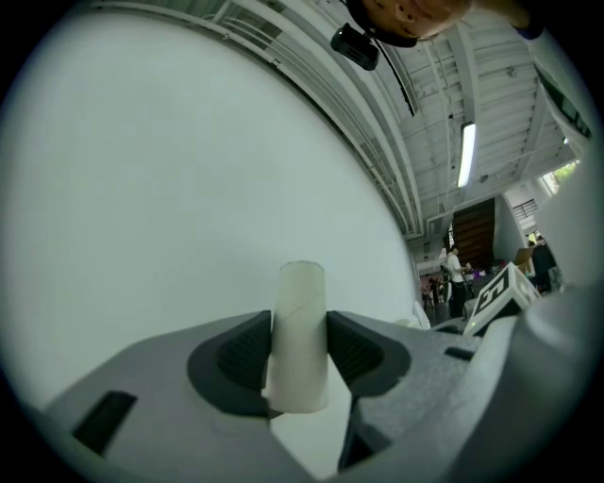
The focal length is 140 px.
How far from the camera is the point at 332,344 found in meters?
0.101

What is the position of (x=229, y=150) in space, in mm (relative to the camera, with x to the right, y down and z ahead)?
(-163, -204, 268)

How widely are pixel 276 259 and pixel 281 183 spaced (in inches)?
8.15

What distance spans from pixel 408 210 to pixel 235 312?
2960mm

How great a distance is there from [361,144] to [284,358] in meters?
1.731

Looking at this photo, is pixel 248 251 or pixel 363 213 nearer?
pixel 248 251

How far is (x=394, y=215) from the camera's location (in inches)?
96.76

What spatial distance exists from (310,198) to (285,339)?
40.2 centimetres

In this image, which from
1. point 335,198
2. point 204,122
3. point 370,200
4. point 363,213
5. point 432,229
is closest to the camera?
point 204,122

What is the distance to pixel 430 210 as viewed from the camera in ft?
8.175

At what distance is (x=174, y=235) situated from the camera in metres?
0.162

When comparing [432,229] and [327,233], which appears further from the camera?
[432,229]

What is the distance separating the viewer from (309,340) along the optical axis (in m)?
0.097

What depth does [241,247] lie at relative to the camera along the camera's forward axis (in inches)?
9.16

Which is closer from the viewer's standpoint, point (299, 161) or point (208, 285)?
point (208, 285)

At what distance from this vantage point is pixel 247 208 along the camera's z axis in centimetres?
26.3

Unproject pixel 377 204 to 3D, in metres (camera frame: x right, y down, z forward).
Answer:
(0.795, -0.388, 1.366)

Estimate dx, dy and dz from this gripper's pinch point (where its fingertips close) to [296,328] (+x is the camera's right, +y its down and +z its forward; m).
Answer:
(-0.012, 0.015, -0.010)

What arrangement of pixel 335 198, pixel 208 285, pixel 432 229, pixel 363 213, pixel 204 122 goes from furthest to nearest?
1. pixel 432 229
2. pixel 363 213
3. pixel 335 198
4. pixel 204 122
5. pixel 208 285

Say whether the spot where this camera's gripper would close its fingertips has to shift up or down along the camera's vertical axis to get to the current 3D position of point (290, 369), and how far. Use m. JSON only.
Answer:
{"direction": "down", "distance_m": 0.044}

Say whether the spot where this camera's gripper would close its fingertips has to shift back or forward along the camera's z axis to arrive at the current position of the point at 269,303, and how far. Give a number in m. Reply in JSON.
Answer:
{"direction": "forward", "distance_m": 0.129}

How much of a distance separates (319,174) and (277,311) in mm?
559

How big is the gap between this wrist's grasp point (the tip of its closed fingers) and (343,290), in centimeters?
35.0

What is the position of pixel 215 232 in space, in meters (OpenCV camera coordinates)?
(-0.139, -0.014, 0.208)

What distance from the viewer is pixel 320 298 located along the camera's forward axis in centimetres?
11.4

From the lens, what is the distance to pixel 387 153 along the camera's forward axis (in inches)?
48.37

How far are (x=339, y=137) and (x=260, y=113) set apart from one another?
102.5 centimetres
